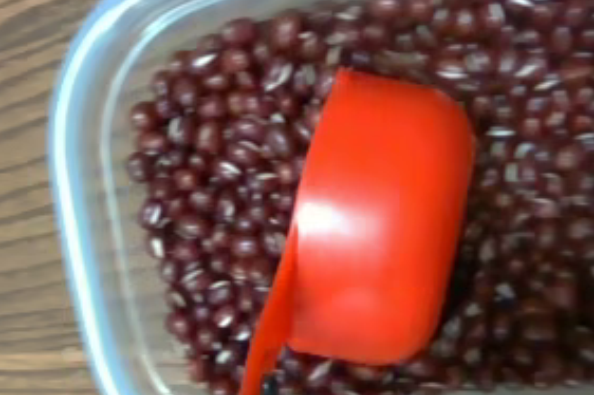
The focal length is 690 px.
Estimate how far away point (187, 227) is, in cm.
16.1
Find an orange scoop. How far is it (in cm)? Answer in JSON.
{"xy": [360, 279], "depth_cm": 13.6}
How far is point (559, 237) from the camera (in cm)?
14.8
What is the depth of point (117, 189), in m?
0.15
